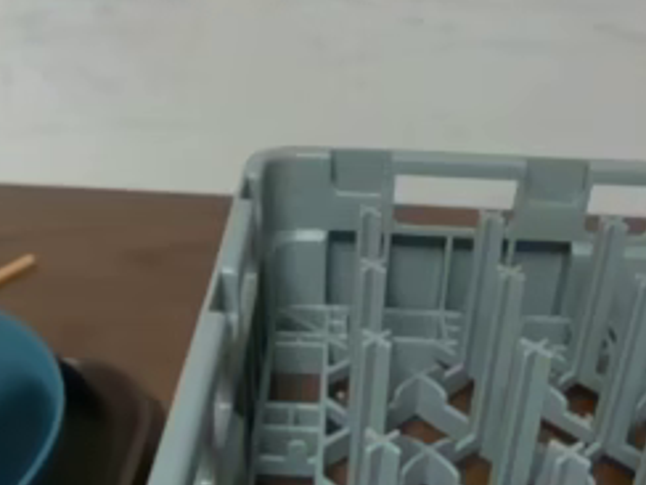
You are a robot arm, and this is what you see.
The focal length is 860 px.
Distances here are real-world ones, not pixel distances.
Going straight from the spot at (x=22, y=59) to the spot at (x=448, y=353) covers 36.1cm.
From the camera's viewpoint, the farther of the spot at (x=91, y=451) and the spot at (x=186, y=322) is the spot at (x=186, y=322).
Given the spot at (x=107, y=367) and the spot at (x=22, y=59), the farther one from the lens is the spot at (x=22, y=59).
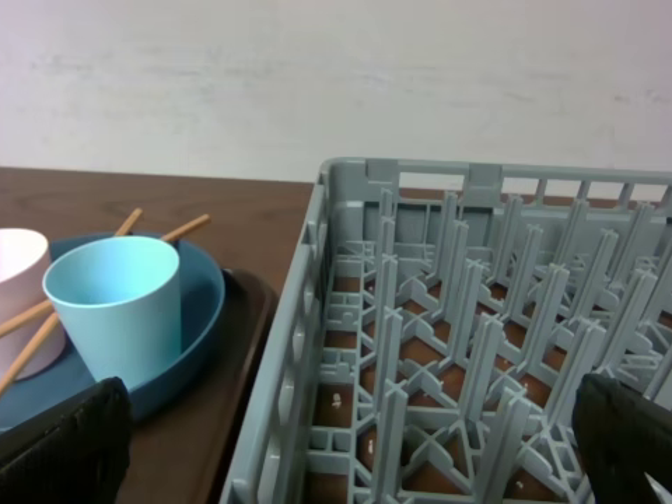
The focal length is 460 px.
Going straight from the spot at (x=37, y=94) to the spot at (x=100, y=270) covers 43.6cm.
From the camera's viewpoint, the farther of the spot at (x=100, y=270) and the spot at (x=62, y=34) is the spot at (x=62, y=34).
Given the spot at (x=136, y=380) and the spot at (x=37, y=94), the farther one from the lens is the spot at (x=37, y=94).
